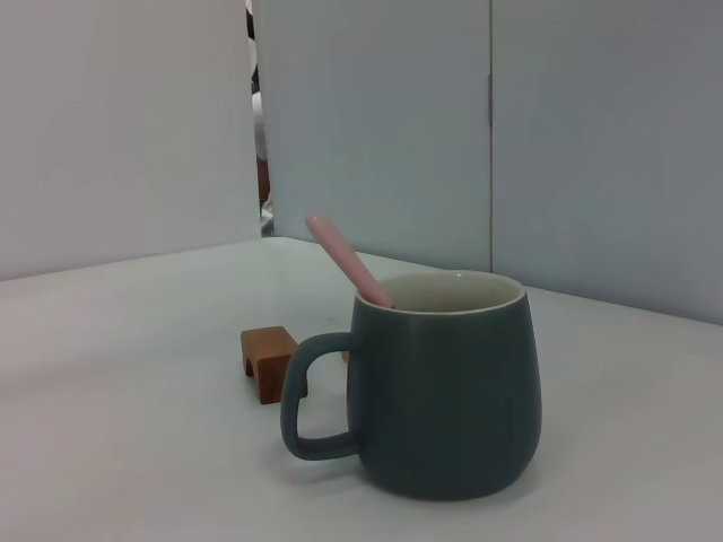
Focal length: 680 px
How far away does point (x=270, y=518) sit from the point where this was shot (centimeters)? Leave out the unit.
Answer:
29.4
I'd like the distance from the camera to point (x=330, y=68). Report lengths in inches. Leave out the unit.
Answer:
32.6
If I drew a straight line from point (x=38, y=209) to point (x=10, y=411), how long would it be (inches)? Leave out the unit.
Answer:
16.9
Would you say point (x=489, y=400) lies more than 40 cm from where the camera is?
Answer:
no
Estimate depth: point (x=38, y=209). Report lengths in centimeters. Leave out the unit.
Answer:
78.4
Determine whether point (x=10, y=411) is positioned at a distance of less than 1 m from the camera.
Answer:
yes
